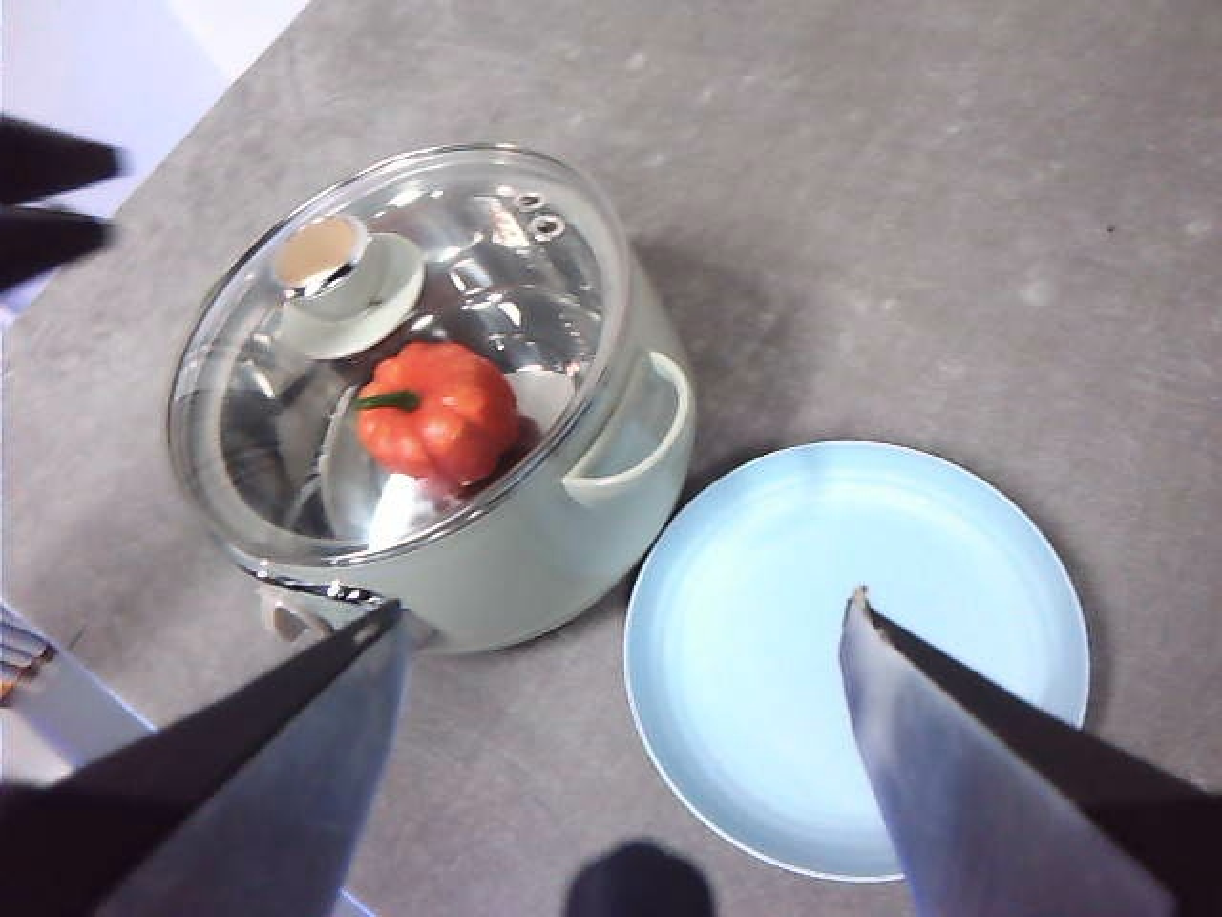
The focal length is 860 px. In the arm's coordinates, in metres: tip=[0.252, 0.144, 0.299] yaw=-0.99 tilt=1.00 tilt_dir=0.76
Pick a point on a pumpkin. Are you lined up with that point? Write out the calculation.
Pumpkin: at (440, 413)
Where the gripper would land if it went straight down: (795, 897)
Error right in the image ≈ -0.139 m
Error up in the image ≈ 0.195 m
Image right, in the arm's axes = (cos(yaw), sin(yaw)) = (cos(-0.99), sin(-0.99)) = (0.549, -0.836)
Image up, in the arm's axes = (-sin(yaw), cos(yaw)) = (0.836, 0.549)
Move = error right × image right + error up × image up = -0.139 × (0.549, -0.836) + 0.195 × (0.836, 0.549) = (0.087, 0.223) m
Goal = tip + move = (0.252, 0.144) + (0.087, 0.223) = (0.339, 0.367) m
Length of the move = √(0.087² + 0.223²) = 0.239 m
Lined up (within 0.02 m)? 0.239 ≥ 0.02, so no
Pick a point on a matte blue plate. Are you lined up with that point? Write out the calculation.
Matte blue plate: at (764, 640)
Where the gripper would land if it went straight down: (795, 897)
Error right in the image ≈ -0.003 m
Error up in the image ≈ 0.110 m
Image right, in the arm's axes = (cos(yaw), sin(yaw)) = (cos(-0.99), sin(-0.99)) = (0.549, -0.836)
Image up, in the arm's axes = (-sin(yaw), cos(yaw)) = (0.836, 0.549)
Move = error right × image right + error up × image up = -0.003 × (0.549, -0.836) + 0.110 × (0.836, 0.549) = (0.090, 0.063) m
Goal = tip + move = (0.252, 0.144) + (0.090, 0.063) = (0.342, 0.207) m
Length of the move = √(0.090² + 0.063²) = 0.110 m
Lined up (within 0.02 m)? 0.110 ≥ 0.02, so no
